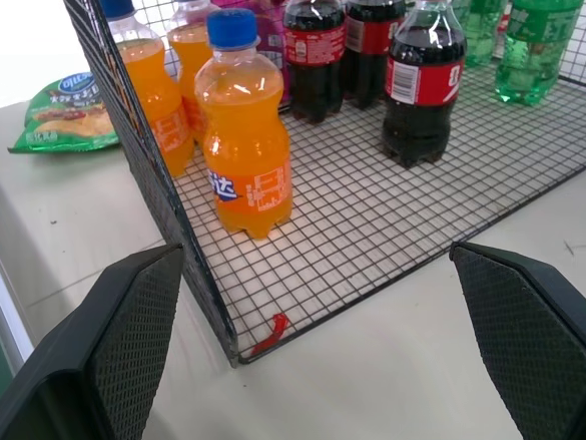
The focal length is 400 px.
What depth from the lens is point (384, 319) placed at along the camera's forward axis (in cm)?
25.0

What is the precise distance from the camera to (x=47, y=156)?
1.390ft

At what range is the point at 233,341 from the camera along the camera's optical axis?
202 mm

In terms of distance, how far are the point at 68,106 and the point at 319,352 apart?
0.400m

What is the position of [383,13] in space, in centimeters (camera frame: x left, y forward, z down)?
(-8.6, 37.3, -19.7)

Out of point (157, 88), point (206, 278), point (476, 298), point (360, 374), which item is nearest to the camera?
point (476, 298)

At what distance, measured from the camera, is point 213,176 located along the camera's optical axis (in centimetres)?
27.7

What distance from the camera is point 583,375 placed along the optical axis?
0.198 ft

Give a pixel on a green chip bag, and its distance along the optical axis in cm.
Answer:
[66,114], 42.1 cm

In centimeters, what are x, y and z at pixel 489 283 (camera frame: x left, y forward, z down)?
(-4.3, 8.8, 1.4)

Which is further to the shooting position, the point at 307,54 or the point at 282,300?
the point at 307,54

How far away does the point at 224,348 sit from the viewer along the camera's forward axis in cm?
23.4

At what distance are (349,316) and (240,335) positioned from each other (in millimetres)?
70

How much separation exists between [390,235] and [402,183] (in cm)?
6.6

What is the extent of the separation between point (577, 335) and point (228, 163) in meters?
0.225

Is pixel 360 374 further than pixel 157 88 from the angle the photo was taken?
No

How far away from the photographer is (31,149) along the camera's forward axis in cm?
38.8

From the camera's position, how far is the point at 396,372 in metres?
0.225
